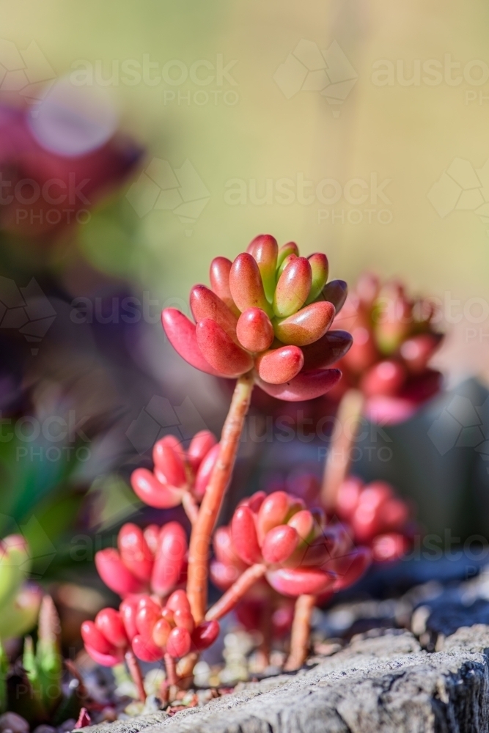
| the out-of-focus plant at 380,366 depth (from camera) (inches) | 9.5 |
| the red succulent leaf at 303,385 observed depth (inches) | 7.3 |
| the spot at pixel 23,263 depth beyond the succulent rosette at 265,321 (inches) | 5.7 |
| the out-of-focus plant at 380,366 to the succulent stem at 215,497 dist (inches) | 2.6 |
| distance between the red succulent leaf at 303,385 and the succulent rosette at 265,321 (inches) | 0.6 |
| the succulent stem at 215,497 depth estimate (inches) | 7.6 |
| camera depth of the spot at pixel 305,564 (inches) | 7.8 |
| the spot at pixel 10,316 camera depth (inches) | 12.3 |
